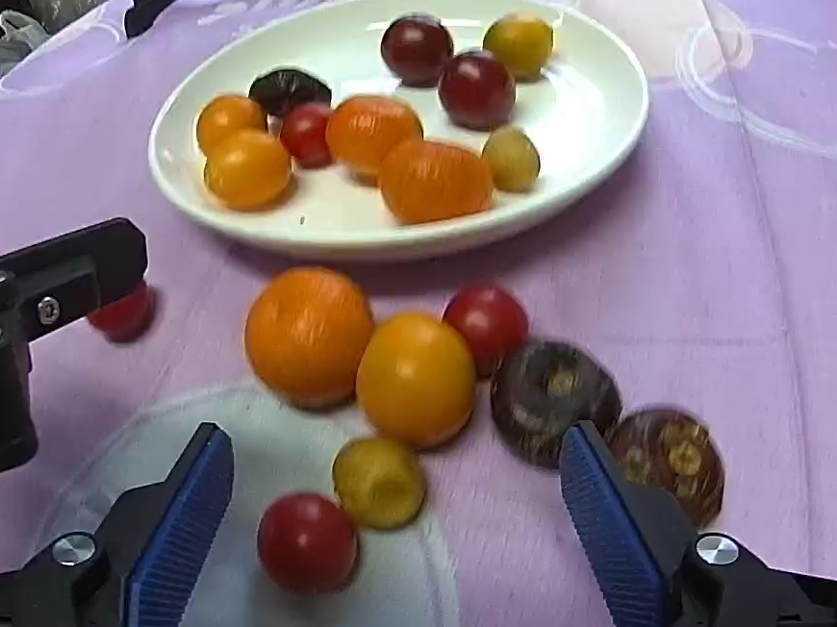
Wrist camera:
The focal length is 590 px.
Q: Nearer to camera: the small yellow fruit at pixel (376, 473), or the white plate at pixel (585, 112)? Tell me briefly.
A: The closer one is the small yellow fruit.
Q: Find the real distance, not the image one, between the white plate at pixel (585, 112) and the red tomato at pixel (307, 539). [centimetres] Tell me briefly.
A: It comes to 24.2 cm.
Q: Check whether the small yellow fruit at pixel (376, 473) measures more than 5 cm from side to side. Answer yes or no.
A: No
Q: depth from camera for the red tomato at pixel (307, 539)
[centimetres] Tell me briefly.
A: The red tomato at pixel (307, 539) sits about 15.0 cm away.
